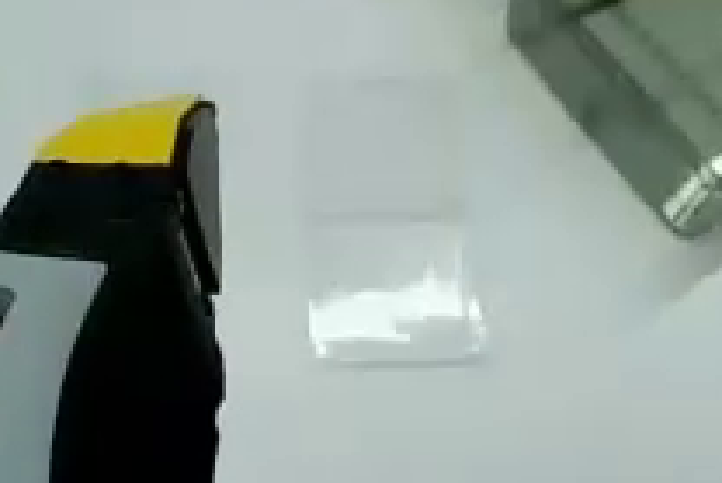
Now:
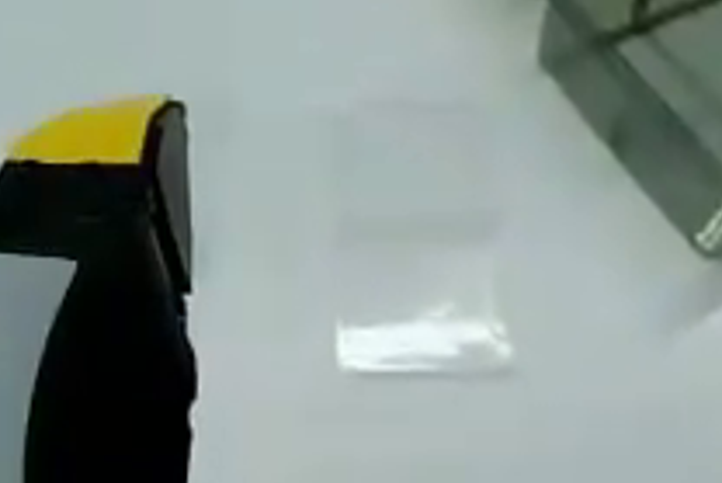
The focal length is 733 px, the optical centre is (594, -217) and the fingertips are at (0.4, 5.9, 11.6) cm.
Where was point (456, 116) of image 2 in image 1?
[428, 92]
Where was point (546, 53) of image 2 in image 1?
[515, 28]
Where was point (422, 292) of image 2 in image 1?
[397, 273]
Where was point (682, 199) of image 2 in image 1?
[653, 176]
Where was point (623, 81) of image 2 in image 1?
[591, 55]
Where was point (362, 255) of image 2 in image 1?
[337, 235]
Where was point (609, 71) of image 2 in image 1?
[577, 45]
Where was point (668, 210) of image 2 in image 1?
[639, 187]
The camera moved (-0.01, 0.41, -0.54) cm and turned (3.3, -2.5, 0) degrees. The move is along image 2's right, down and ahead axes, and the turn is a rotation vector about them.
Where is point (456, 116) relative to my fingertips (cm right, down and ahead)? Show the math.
Same point in image 1: (428, 92)
Lens distortion: too large to triangulate
Depth by eye ~ 24.2 cm
Right of the camera ~ -5.0 cm
Down from the camera ~ 12.0 cm
From the fingertips = (right, down, depth) - fingertips = (-5.0, 12.0, 24.2) - (0.4, 5.9, 11.6) = (-5.4, 6.1, 12.6) cm
Between the fingers? no
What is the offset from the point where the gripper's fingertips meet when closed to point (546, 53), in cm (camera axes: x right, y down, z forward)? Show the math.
Same point in image 1: (515, 28)
Lens distortion: too large to triangulate
Depth by eye ~ 26.3 cm
Right of the camera ~ -1.8 cm
Down from the camera ~ 10.2 cm
From the fingertips = (right, down, depth) - fingertips = (-1.8, 10.2, 26.3) - (0.4, 5.9, 11.6) = (-2.2, 4.3, 14.7) cm
Between the fingers? no
